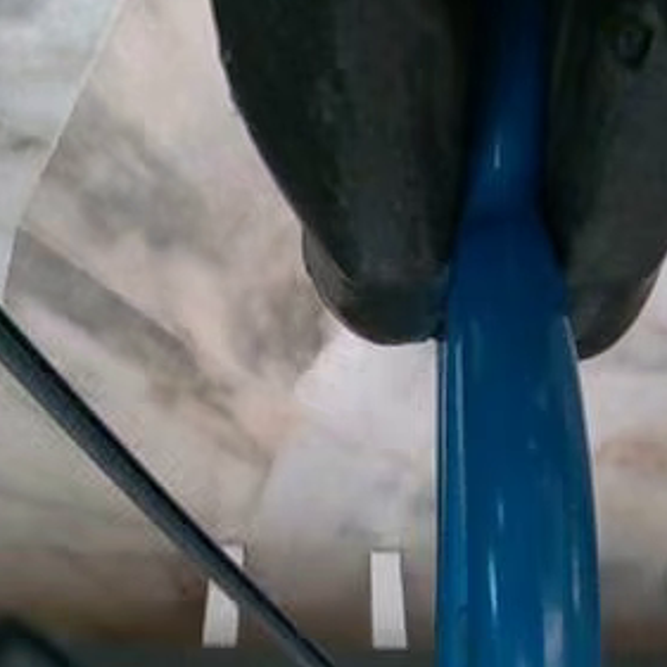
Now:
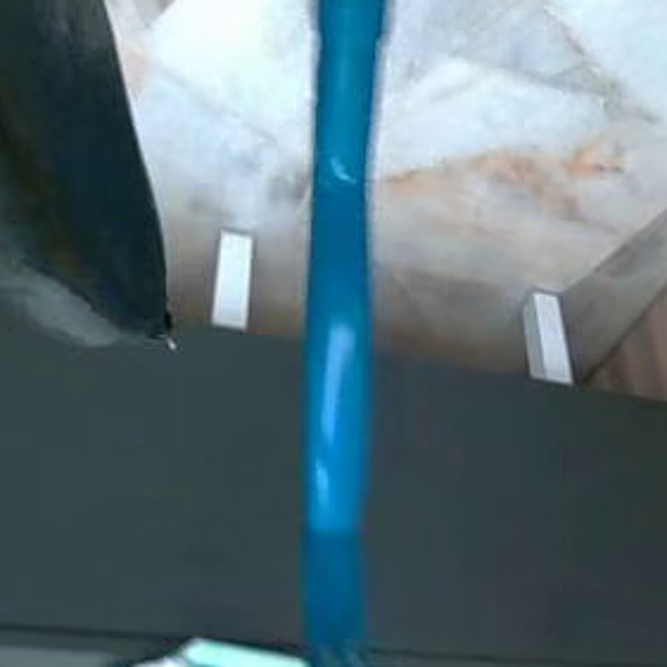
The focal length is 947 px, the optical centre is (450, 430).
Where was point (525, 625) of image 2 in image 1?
out of view
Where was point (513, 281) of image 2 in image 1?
[653, 552]
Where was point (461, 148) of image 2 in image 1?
hidden
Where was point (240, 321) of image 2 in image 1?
[401, 640]
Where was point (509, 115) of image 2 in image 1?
[621, 405]
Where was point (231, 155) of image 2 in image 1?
[372, 483]
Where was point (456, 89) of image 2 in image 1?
hidden
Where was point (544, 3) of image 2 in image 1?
hidden
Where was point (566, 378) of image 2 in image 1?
out of view
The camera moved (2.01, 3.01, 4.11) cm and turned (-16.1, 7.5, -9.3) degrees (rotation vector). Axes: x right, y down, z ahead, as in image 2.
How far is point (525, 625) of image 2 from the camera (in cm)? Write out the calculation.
Same point in image 1: out of view, so can't triangulate
Depth: about 87.3 cm
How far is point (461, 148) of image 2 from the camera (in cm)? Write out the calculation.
Same point in image 1: hidden, so can't triangulate
Depth: about 106.2 cm
